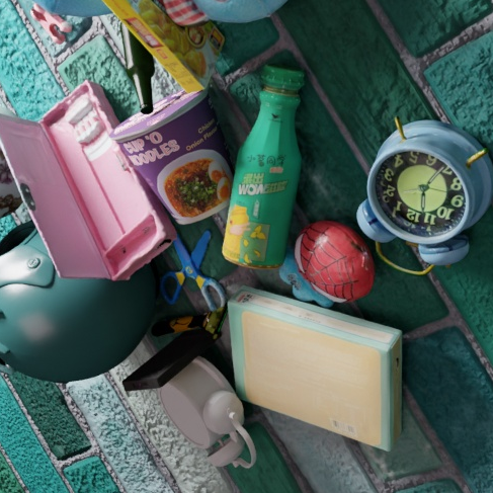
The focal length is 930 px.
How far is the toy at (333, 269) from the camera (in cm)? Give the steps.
Edge pixels: (279, 269), (375, 268)
Physical size ≈ 10.2 cm
Size in the image = √((375 - 279)² + (269 - 268)²) = 96 px
Depth = focal length · physical size / size in the image = 930 · 10.2 / 96 = 98.8 cm
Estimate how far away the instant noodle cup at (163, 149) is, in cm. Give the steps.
Edge pixels: (159, 102), (218, 212)
Physical size ≈ 13.6 cm
Size in the image = √((218 - 159)² + (212 - 102)²) = 125 px
Depth = focal length · physical size / size in the image = 930 · 13.6 / 125 = 101.2 cm
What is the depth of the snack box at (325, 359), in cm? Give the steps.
Edge pixels: (229, 342), (402, 393)
Physical size ≈ 19.9 cm
Size in the image = √((402 - 229)² + (393 - 342)²) = 180 px
Depth = focal length · physical size / size in the image = 930 · 19.9 / 180 = 102.8 cm
